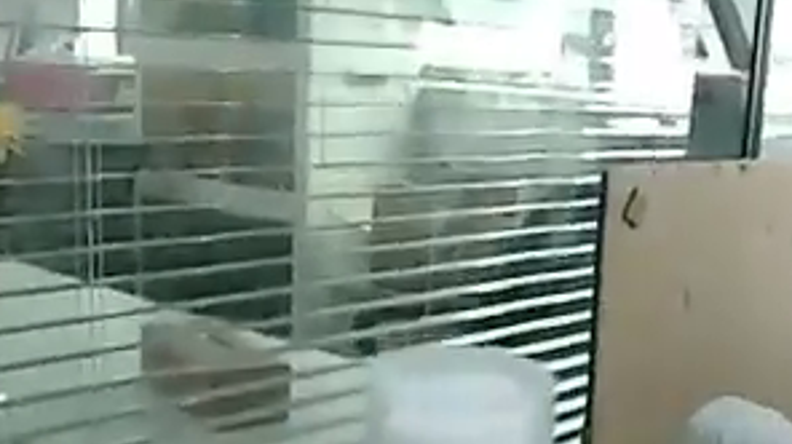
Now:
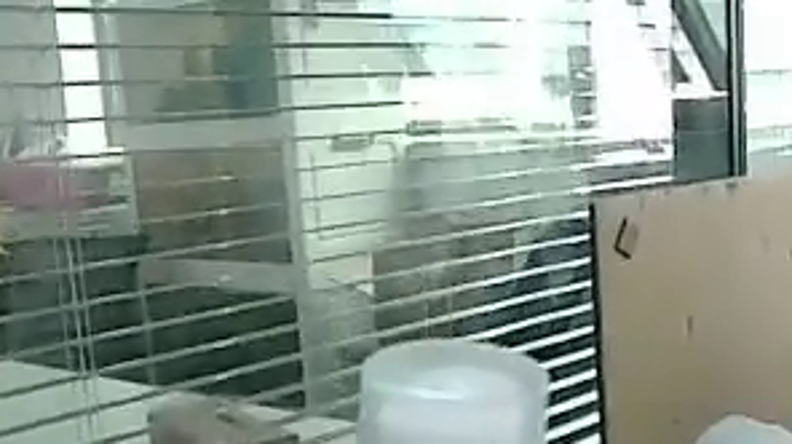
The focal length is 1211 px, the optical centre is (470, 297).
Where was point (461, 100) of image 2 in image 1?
[478, 51]
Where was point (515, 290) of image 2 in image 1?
[515, 246]
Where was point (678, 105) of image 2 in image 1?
[698, 81]
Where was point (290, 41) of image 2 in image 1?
out of view
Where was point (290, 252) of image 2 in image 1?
[292, 184]
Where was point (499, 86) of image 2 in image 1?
[517, 42]
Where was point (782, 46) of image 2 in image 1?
out of view
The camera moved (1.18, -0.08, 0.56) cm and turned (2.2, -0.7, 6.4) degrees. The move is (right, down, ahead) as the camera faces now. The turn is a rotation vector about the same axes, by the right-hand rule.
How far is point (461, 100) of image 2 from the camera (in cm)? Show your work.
Match in image 1: (478, 51)
Lens distortion: small
Without the rotation = (478, 51) rotated by (-2.2, 0.7, -6.4) degrees = (468, 99)
Disparity in x = 468 − 461 = 7 px, too small to triangulate
Estimated depth ≈ 94.7 cm
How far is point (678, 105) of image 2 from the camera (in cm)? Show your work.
Match in image 1: (698, 81)
Lens distortion: small
Without the rotation = (698, 81) rotated by (-2.2, 0.7, -6.4) degrees = (689, 103)
Disparity in x = 689 − 678 = 11 px
Pixels from centre = 689 − 470 = 219 px
Depth = (focal length × move right − pixels from centre × move ahead) / disparity = (1211 × 1.18 − 219 × 0.56) / 11 = (1428.98 − 122.64) / 11 = 1306.34 / 11 = 118.8 cm
